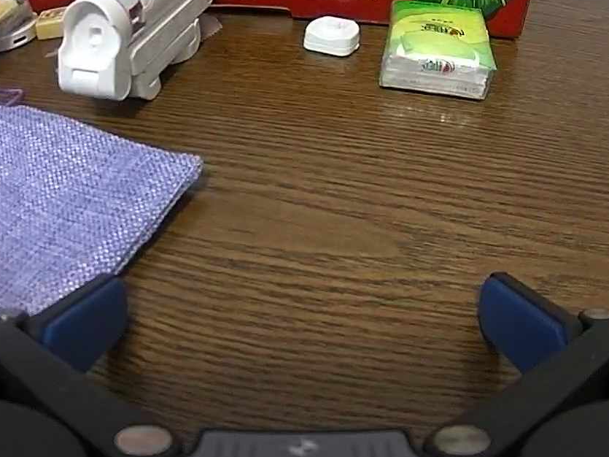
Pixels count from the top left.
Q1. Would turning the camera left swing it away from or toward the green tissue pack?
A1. away from

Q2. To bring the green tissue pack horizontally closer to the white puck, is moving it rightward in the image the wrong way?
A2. yes

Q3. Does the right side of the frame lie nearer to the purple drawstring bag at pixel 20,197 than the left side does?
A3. no

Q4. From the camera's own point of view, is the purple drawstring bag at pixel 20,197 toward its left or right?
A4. left

